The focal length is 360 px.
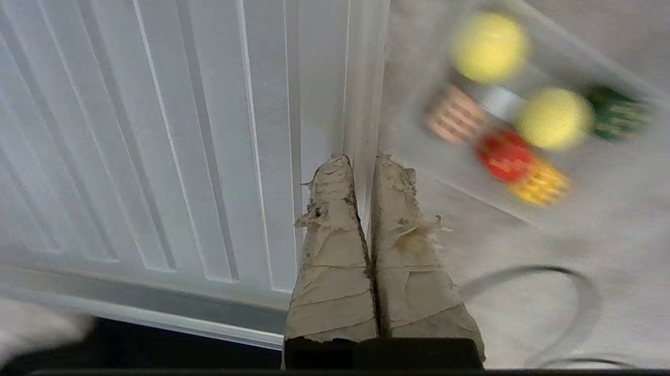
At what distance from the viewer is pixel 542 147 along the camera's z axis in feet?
1.41

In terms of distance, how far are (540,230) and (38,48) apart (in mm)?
616

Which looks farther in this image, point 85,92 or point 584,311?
point 584,311

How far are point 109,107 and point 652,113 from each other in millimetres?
608

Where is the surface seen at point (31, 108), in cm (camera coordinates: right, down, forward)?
(-32.6, -8.5, 37.4)

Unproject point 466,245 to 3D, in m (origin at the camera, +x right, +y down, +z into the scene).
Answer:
(0.185, 0.082, 0.505)

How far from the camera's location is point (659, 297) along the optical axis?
21.99 inches

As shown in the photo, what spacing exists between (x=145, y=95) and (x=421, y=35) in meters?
0.29

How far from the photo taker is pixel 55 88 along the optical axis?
367 millimetres

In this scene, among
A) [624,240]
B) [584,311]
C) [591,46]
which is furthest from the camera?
[584,311]

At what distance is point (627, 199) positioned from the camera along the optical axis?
1.525ft

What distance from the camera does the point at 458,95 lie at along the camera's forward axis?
0.40m

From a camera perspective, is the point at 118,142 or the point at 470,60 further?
the point at 118,142

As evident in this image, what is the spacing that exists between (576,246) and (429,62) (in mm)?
349

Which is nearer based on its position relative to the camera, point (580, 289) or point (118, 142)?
point (118, 142)

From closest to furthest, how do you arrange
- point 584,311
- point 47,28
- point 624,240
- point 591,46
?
point 47,28
point 591,46
point 624,240
point 584,311

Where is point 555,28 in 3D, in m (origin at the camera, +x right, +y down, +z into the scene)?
(0.223, -0.162, 0.361)

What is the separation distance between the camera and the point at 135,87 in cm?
35.6

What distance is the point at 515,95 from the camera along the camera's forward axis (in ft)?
1.29

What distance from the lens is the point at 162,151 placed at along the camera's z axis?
0.41 meters

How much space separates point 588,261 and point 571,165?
7.03 inches

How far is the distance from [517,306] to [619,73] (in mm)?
367

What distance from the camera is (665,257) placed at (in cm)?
51.7
